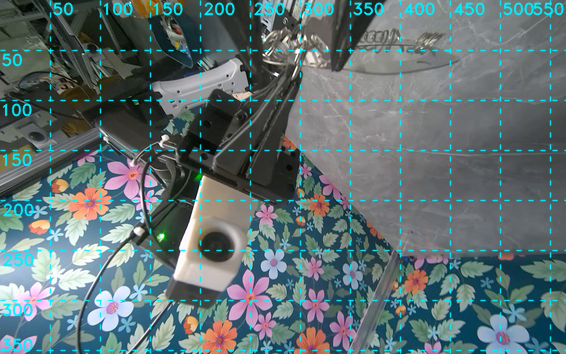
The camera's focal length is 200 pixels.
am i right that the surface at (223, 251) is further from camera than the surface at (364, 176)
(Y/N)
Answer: N
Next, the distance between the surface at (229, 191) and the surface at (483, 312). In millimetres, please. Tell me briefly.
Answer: They're about 650 mm apart.
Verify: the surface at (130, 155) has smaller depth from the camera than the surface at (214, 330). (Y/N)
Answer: Y
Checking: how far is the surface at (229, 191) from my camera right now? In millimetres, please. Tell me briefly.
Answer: Maybe 172 mm.
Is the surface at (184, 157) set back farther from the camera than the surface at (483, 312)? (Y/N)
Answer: N
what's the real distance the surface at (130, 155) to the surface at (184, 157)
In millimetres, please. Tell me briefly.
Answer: Estimated: 212 mm.
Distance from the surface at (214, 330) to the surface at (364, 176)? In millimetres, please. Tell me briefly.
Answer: Somewhere around 606 mm.
